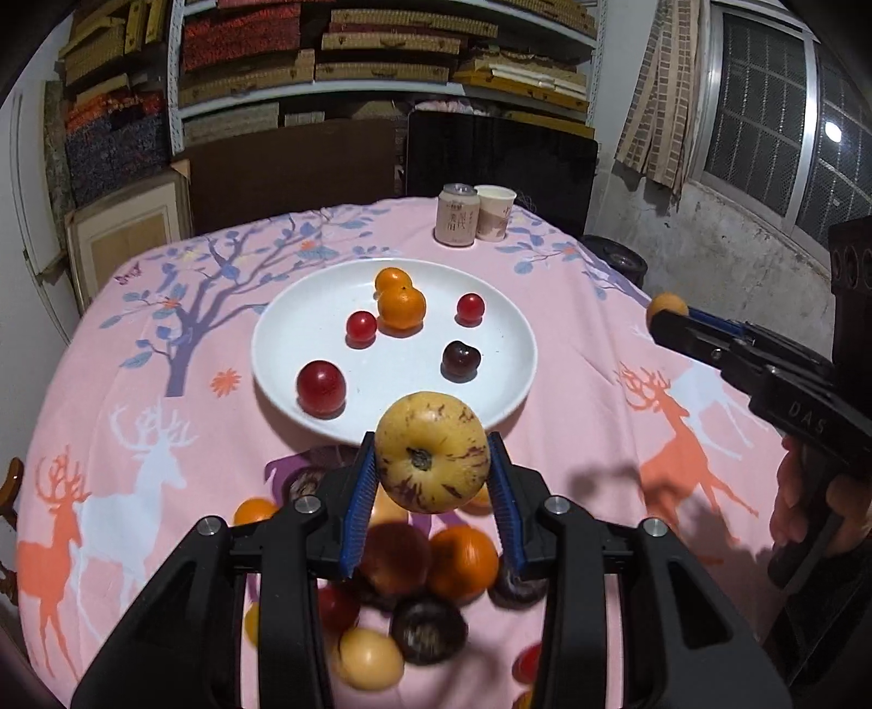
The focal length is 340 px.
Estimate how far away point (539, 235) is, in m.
0.56
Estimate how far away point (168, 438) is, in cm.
21.7
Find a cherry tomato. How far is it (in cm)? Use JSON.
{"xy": [361, 323], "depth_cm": 30.2}
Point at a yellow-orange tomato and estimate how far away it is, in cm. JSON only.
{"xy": [404, 304], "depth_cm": 31.2}
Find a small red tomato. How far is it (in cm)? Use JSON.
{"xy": [319, 380], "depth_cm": 23.1}
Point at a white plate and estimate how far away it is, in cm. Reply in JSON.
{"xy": [301, 328], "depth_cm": 31.3}
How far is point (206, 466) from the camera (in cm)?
20.8
